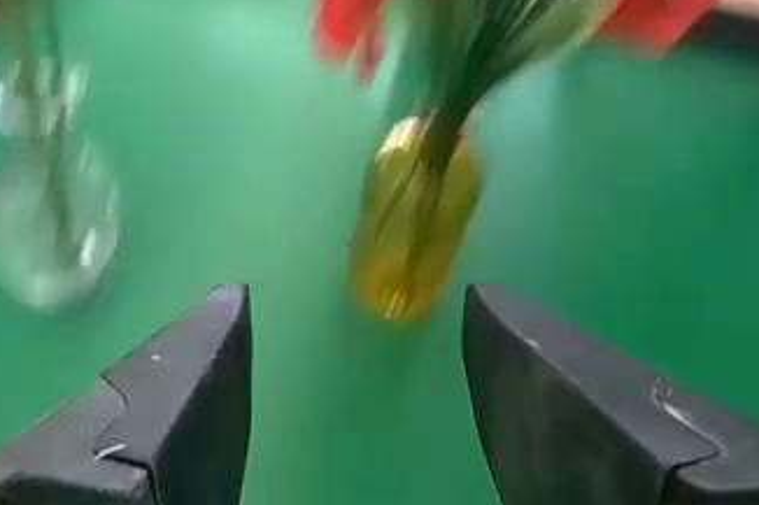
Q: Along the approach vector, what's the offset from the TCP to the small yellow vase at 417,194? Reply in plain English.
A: 0.281m from the fingertips.
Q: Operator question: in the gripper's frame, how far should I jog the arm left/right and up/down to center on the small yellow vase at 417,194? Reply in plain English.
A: Go 0.057m to the right and 0.085m down.
